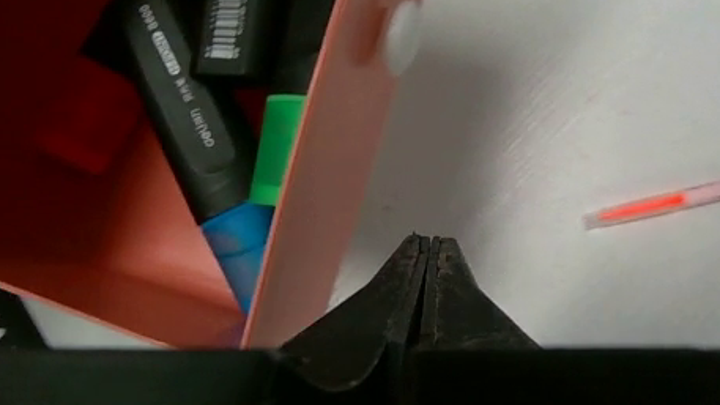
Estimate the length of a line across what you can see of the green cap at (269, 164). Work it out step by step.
Actual size ≈ 3.2 cm
Edge pixels: (260, 204), (287, 95)
Size in the image = √((287 - 260)² + (204 - 95)²) = 112 px
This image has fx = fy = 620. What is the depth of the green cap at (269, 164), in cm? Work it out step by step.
Distance from the camera = focal length · actual size / size in the image = 620 · 3.2 / 112 = 17.7 cm
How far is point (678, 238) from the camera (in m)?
0.332
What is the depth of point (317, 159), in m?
0.152
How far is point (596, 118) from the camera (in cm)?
34.6
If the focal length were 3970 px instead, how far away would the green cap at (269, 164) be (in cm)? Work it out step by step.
Distance from the camera = focal length · actual size / size in the image = 3970 · 3.2 / 112 = 113.4 cm
